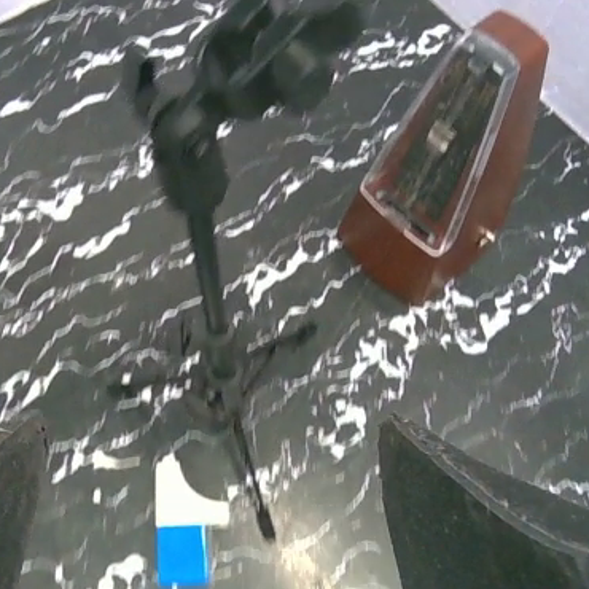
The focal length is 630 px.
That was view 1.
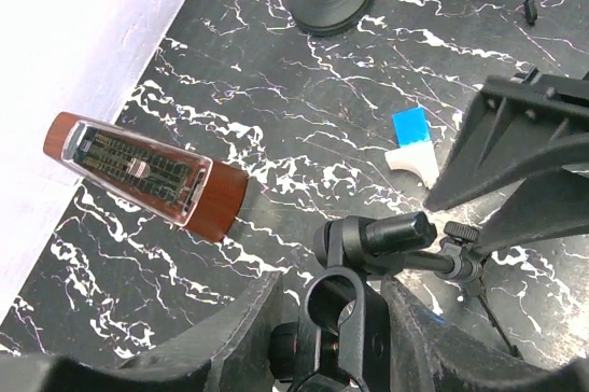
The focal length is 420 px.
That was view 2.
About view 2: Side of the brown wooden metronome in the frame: left.
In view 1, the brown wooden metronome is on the right.
